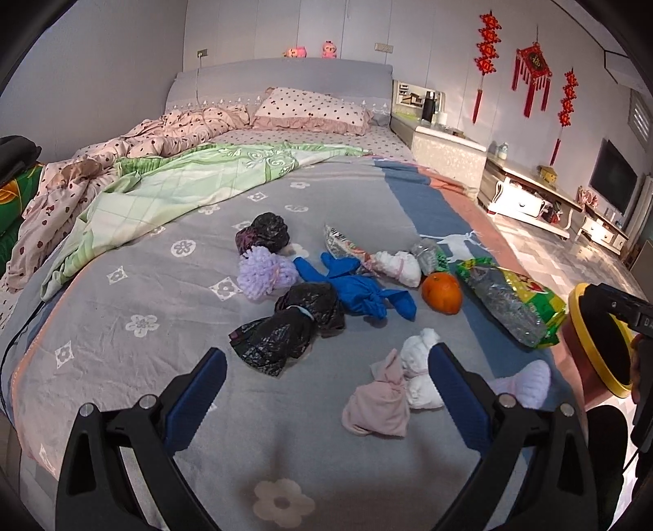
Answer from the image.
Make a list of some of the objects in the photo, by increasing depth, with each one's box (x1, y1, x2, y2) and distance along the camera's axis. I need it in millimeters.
- pink cloth bundle: [342, 349, 410, 437], 164 mm
- white cloth bundle: [400, 328, 444, 409], 183 mm
- green snack bag: [457, 258, 566, 348], 216 mm
- black plastic bag: [229, 283, 345, 376], 220 mm
- purple yarn ball: [237, 246, 298, 301], 282 mm
- white cloth bundle: [371, 251, 422, 288], 330 mm
- black plastic bag: [235, 212, 290, 255], 332 mm
- green patterned blanket: [41, 143, 366, 301], 493 mm
- polka dot pillow: [253, 87, 371, 135], 1363 mm
- black thermos bottle: [422, 91, 435, 123], 1496 mm

